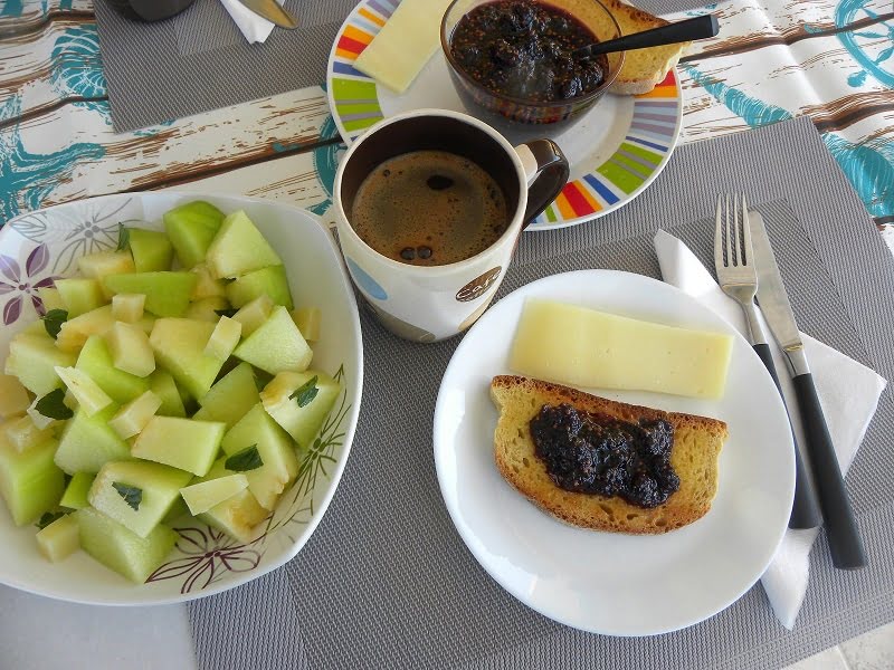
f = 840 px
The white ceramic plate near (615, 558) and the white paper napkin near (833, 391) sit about 6.3 inches from each other.
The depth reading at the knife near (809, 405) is 17.7 inches.
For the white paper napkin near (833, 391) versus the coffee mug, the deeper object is the white paper napkin.
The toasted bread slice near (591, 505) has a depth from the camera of 16.5 inches.
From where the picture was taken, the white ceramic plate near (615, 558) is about 16.3 inches away.
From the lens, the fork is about 19.1 inches away.
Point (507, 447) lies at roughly 16.9 inches from the camera.
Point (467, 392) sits 17.2 inches from the camera.
